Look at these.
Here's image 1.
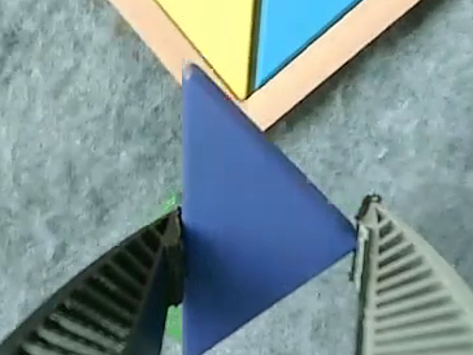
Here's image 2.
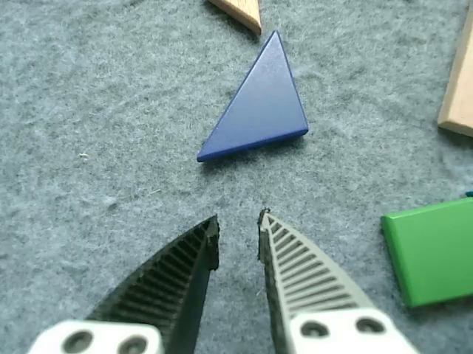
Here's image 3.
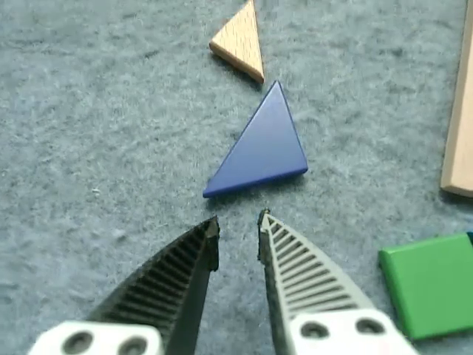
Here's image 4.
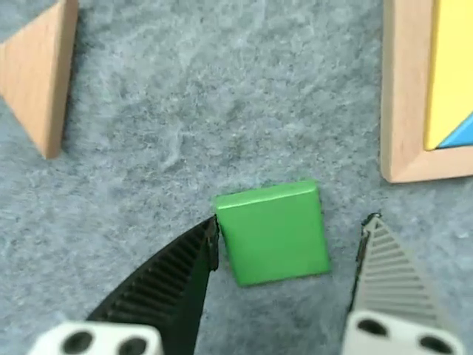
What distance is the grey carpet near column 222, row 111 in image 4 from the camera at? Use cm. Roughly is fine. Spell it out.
Eleven centimetres.
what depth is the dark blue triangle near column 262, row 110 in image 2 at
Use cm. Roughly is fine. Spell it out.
Fourteen centimetres.
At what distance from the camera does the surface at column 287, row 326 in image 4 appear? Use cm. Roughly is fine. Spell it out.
Fourteen centimetres.
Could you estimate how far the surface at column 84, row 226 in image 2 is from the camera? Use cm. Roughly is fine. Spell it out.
Fourteen centimetres.
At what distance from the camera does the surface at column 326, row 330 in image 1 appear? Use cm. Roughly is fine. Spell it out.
Nineteen centimetres.
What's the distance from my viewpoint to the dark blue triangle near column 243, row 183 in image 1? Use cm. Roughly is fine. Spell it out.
Twelve centimetres.
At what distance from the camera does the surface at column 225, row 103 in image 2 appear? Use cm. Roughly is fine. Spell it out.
Fifteen centimetres.
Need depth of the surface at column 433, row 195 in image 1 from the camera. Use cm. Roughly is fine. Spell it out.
Seventeen centimetres.
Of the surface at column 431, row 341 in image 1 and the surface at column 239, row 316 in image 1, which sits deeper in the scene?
The surface at column 239, row 316 in image 1.
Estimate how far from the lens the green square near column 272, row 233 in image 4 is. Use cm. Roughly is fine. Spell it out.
Twelve centimetres.
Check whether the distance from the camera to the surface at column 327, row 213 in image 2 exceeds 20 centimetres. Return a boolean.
False
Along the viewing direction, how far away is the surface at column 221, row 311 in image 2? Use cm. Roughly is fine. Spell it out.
Thirteen centimetres.
